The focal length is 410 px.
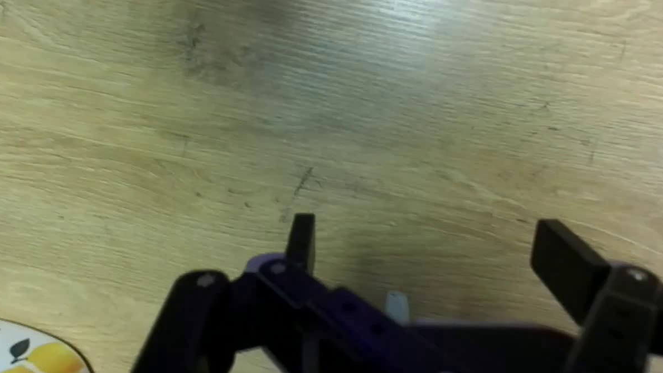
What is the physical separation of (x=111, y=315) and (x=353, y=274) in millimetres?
184

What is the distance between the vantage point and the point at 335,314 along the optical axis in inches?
3.48

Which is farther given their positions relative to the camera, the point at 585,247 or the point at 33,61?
the point at 33,61

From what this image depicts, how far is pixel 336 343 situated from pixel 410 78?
8.21 inches

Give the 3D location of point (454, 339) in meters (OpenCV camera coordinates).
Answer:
(0.027, 0.034, 0.090)

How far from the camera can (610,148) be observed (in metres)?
0.250

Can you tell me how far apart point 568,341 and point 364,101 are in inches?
7.88

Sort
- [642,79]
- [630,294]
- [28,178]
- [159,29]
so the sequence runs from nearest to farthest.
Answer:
[630,294] < [642,79] < [159,29] < [28,178]

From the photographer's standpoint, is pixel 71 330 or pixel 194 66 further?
pixel 71 330

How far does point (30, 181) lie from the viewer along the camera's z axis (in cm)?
30.2

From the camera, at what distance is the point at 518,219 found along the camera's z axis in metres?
0.262

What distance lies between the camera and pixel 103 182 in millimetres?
295

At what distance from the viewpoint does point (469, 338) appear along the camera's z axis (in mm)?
90

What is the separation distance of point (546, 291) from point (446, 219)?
0.080 meters

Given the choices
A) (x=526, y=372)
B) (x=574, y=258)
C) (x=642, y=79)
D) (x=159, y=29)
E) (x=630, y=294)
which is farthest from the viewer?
(x=159, y=29)

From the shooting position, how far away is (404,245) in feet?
0.894

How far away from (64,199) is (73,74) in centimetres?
8.9

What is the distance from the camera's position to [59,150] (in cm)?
29.7

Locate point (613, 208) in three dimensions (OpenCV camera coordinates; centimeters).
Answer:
(17.7, 1.4, 25.3)

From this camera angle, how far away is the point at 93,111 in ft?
0.954

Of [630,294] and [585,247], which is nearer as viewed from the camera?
[630,294]

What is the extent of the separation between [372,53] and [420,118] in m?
0.052

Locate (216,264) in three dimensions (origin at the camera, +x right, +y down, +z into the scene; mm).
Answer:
(-82, 55, 290)
